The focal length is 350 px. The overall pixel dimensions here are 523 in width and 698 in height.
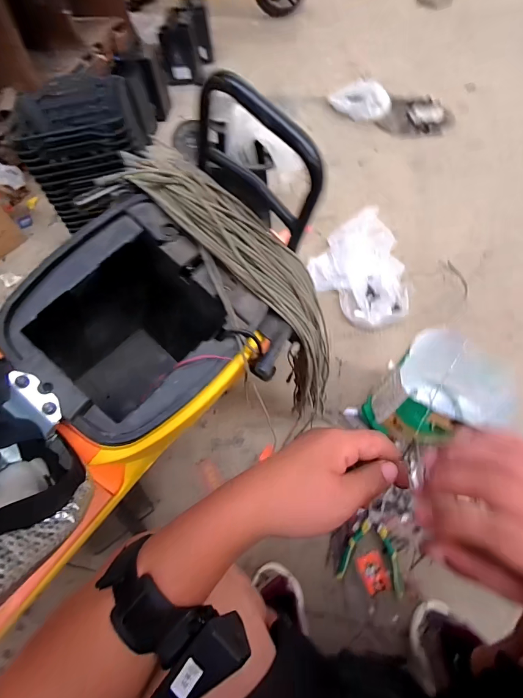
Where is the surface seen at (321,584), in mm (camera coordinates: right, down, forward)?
(133, 520, 782)

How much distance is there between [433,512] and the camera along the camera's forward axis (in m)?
0.212

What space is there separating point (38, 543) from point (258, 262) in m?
0.357

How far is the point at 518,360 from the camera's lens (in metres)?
1.048

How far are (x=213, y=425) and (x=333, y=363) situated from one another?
0.384m

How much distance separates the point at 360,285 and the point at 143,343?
0.721 metres

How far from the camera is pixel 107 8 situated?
1764mm

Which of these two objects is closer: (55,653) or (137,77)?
(55,653)

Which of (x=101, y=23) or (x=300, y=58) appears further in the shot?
(x=300, y=58)

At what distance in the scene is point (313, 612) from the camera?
0.767m

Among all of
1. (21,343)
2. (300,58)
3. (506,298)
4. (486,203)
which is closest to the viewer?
(21,343)

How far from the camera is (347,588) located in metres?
0.767

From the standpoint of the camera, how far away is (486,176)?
4.725 feet

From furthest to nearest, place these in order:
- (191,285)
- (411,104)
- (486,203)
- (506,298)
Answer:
(411,104) → (486,203) → (506,298) → (191,285)

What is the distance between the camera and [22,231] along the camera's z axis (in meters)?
1.386

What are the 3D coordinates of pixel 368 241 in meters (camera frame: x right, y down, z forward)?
(0.366, -0.371, 1.216)

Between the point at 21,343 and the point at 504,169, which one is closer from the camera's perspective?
the point at 21,343

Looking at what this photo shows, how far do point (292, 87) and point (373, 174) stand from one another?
1148 millimetres

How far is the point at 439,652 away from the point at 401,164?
161.0cm

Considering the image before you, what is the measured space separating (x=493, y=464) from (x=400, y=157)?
164.3 cm

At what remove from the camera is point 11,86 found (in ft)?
4.706

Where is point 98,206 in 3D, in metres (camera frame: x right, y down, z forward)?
(-0.218, -0.190, 0.474)

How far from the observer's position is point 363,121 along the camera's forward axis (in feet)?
5.350
